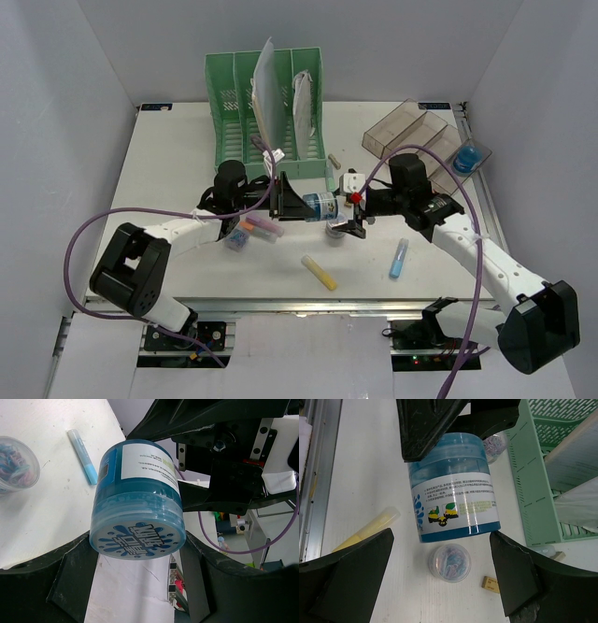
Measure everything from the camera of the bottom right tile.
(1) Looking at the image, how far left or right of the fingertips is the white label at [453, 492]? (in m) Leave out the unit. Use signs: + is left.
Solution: -0.009
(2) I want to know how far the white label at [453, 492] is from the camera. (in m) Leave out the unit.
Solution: 0.118
